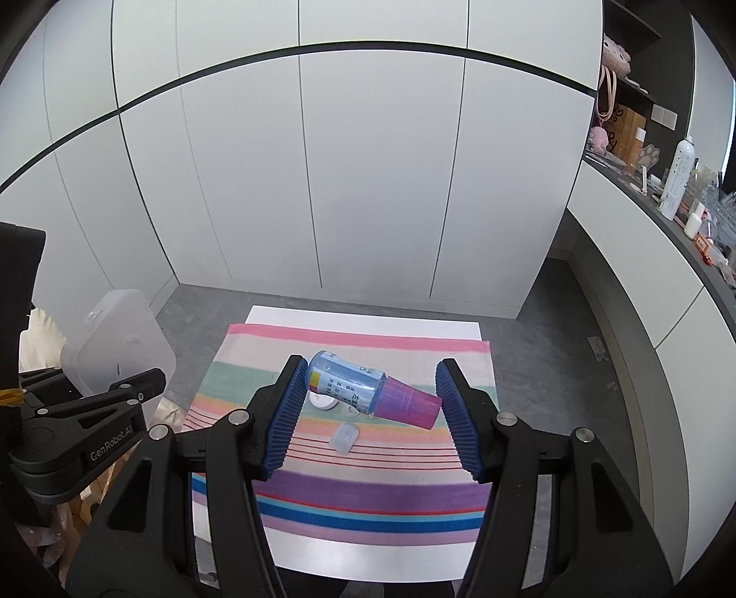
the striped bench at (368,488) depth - 37.9 centimeters.
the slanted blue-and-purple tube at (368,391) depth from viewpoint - 10.7 centimeters.
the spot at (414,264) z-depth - 108.8 centimeters.
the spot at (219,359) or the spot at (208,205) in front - The spot at (219,359).
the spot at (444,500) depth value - 35.8 centimeters.
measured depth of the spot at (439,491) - 37.0 centimeters.
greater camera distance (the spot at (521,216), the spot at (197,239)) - The spot at (197,239).
